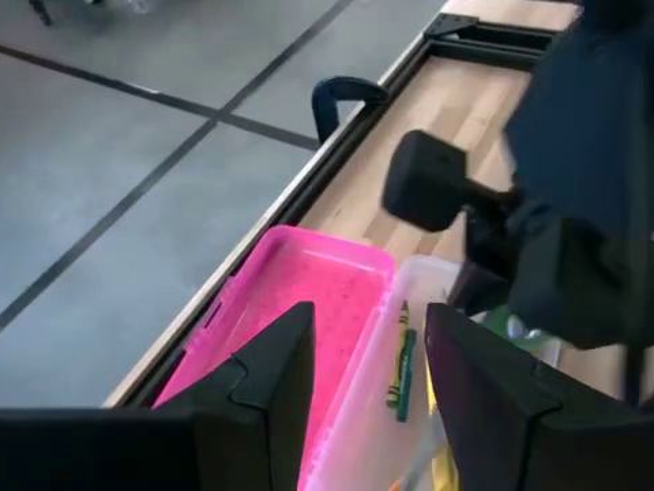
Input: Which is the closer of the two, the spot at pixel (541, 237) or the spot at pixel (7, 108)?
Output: The spot at pixel (541, 237).
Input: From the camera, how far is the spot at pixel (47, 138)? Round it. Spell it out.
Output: Two hundred forty-one centimetres.
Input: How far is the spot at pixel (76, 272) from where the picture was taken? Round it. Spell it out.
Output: One hundred seventy-five centimetres.
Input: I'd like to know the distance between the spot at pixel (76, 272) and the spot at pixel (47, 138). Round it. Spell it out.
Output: One hundred nine centimetres.
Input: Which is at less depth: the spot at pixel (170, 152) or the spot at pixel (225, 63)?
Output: The spot at pixel (170, 152).
